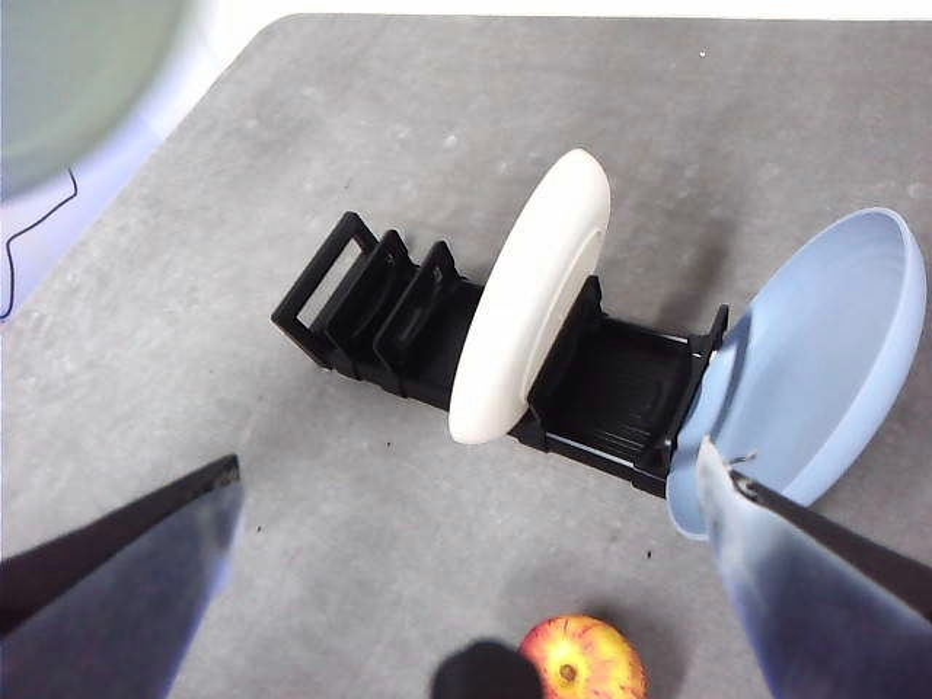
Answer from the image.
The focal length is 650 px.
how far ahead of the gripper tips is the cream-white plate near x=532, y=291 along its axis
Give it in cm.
20.5 centimetres.
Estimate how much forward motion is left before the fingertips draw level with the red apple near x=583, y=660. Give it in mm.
Approx. 146 millimetres.
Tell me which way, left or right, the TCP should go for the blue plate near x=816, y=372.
The answer is right.
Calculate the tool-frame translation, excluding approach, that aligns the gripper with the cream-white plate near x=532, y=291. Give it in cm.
You'd move 2.8 centimetres to the right and 2.2 centimetres down.
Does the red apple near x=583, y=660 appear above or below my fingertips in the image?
The red apple near x=583, y=660 appears below the fingertips in the image.
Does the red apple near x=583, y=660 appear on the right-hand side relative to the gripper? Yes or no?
yes
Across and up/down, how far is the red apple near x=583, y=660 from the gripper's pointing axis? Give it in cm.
The sideways and vertical offset from the gripper's axis to the red apple near x=583, y=660 is 5.5 centimetres to the right and 20.4 centimetres down.
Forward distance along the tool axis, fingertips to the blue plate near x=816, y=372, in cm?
21.1 centimetres or so.
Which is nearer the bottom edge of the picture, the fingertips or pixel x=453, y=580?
Pixel x=453, y=580 is nearer the bottom of the picture than the fingertips.
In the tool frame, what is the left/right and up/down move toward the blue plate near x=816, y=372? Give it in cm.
In gripper coordinates, pointing the fingers straight at the blue plate near x=816, y=372 calls for a shift of 18.3 centimetres to the right and 6.9 centimetres down.
